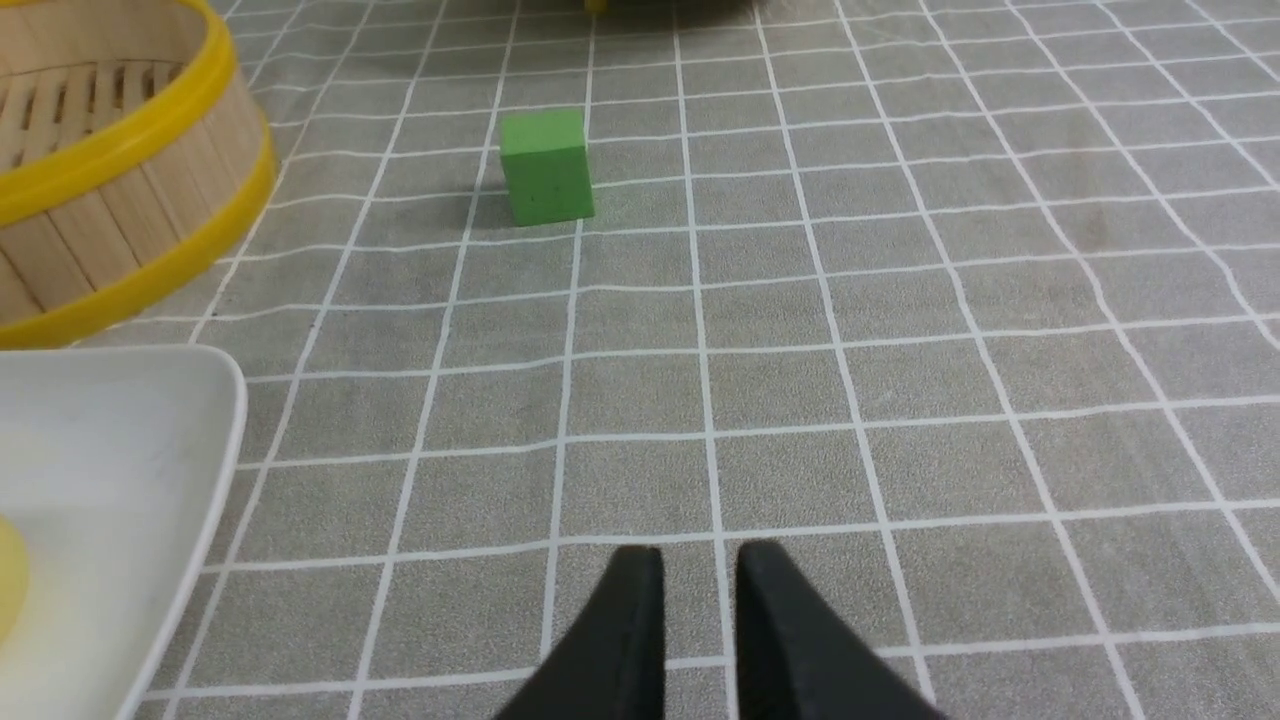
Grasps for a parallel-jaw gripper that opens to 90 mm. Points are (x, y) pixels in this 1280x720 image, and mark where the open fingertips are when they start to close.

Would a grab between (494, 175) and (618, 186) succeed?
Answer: Yes

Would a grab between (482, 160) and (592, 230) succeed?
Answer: Yes

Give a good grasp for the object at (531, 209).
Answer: [[487, 191], [615, 178]]

